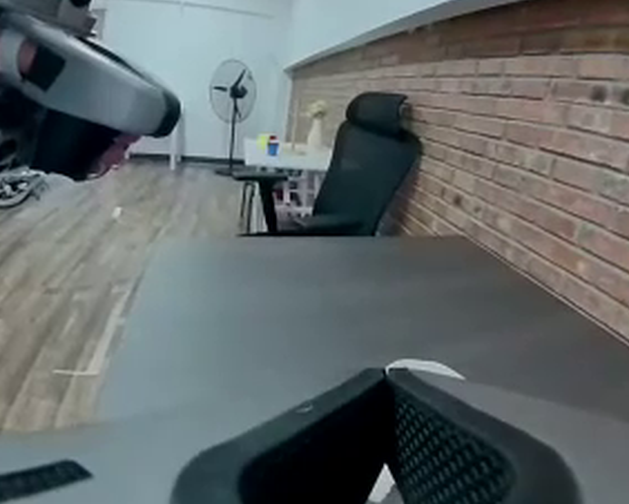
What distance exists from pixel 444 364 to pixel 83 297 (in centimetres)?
183.9

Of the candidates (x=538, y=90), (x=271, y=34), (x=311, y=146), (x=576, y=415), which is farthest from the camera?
(x=271, y=34)

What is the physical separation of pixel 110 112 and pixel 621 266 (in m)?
0.72

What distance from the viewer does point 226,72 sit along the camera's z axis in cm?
366.6

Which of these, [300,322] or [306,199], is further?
[306,199]

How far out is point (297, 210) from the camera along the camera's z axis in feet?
5.36

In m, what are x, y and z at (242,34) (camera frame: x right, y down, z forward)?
(-0.962, -2.520, 3.595)

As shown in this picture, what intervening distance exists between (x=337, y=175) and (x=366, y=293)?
0.92 metres

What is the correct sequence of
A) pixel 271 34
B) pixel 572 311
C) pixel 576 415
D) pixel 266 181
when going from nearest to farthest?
pixel 576 415 → pixel 572 311 → pixel 266 181 → pixel 271 34

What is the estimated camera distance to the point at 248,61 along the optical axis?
3.73 m

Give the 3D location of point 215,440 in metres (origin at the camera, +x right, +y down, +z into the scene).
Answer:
(-0.103, 0.185, 0.325)

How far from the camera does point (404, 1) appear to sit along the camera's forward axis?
929mm

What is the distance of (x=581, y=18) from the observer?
45.6 cm

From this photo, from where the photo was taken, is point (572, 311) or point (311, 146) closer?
point (572, 311)

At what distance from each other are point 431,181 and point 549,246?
506 millimetres

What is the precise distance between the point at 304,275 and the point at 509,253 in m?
0.49

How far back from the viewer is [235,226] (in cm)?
271.9

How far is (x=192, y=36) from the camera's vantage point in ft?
11.67

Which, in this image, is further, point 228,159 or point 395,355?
point 228,159

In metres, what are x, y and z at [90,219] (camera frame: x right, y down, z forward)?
(-1.750, -0.210, 2.516)

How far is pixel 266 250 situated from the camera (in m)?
0.72

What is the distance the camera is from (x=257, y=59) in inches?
146.60

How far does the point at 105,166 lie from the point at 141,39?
4539 millimetres
